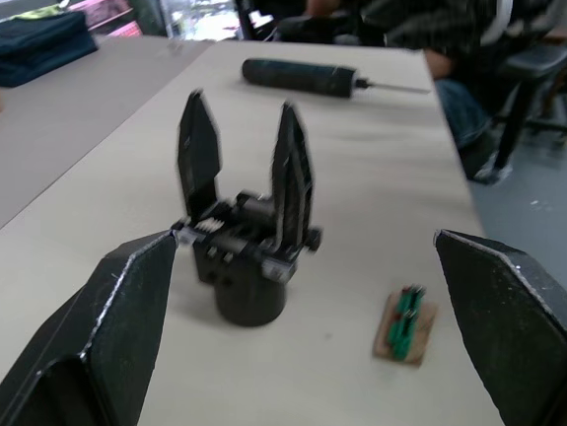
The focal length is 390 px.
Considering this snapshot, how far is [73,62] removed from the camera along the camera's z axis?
0.667 metres

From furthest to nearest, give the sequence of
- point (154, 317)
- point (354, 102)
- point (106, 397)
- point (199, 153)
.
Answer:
point (354, 102) > point (199, 153) > point (154, 317) > point (106, 397)

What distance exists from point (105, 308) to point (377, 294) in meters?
0.232

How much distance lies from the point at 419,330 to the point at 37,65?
25.85 inches

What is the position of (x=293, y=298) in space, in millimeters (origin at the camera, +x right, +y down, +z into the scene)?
(7, 58, 269)

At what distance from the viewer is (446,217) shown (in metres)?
0.336

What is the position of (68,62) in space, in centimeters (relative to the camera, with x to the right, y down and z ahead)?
(-36.5, -25.6, 65.6)

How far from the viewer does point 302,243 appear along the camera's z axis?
21.9 centimetres

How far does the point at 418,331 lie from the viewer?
244 millimetres

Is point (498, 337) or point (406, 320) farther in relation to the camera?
point (406, 320)

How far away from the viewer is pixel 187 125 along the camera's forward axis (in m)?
0.195

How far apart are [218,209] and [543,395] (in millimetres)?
193

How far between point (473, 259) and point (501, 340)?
1.7cm

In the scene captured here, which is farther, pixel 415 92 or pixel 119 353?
pixel 415 92

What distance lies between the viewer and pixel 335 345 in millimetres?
240

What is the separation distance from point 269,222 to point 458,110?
0.835 m

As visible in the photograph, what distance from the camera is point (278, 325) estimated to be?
25.1 cm

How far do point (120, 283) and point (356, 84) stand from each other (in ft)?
1.641

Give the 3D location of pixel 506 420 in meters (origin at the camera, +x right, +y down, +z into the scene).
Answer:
(0.043, 0.040, 0.074)

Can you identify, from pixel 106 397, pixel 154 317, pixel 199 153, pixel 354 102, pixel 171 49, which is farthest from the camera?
pixel 171 49

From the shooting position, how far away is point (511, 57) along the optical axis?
826 millimetres

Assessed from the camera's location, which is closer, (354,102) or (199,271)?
(199,271)

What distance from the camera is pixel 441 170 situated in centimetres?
39.3
